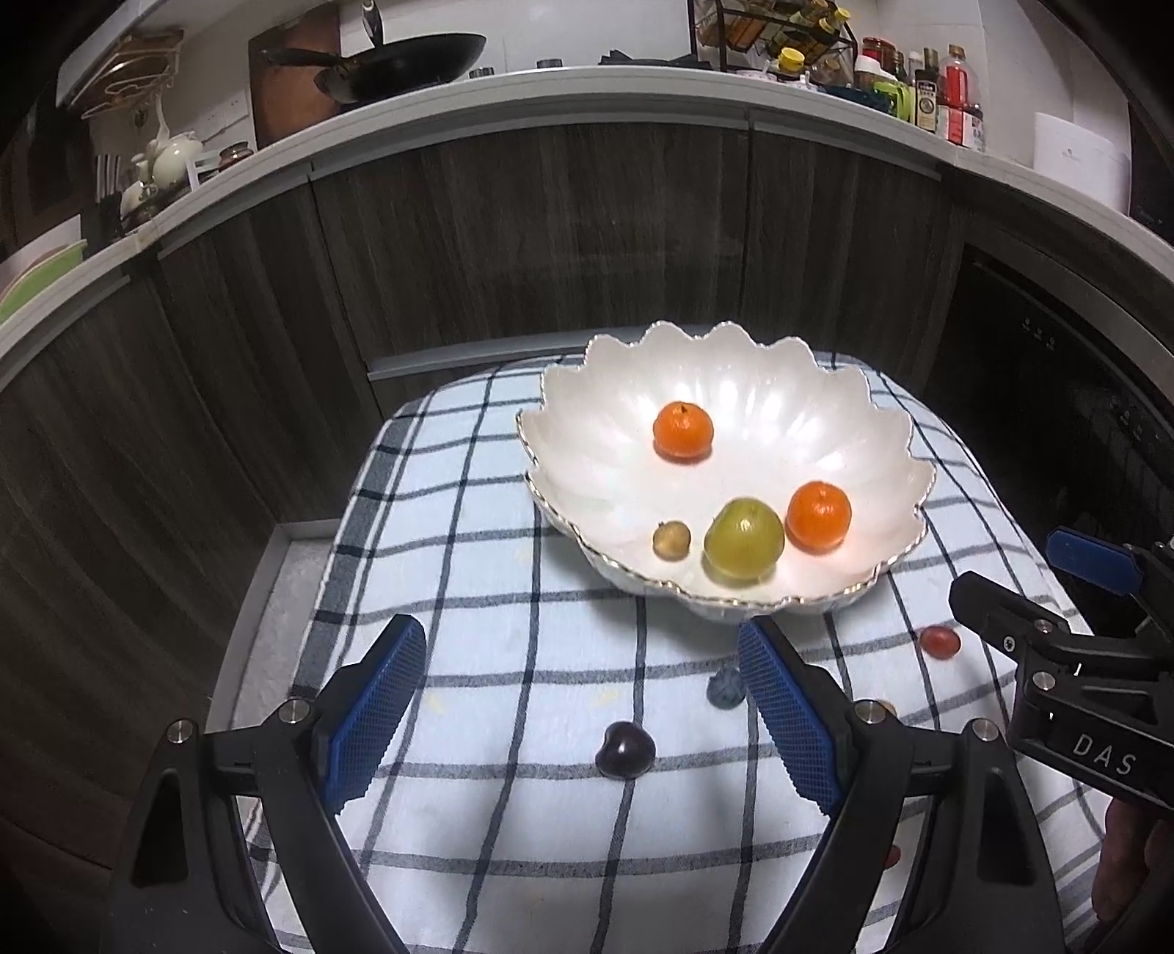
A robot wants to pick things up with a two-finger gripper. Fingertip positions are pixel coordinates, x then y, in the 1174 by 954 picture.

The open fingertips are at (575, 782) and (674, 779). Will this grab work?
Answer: No

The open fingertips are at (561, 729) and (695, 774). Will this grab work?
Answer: Yes

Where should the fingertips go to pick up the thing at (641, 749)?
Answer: [[578, 747], [676, 758]]

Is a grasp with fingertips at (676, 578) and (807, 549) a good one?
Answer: Yes

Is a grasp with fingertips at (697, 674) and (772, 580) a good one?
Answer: No

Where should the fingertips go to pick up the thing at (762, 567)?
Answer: [[689, 536], [792, 571]]

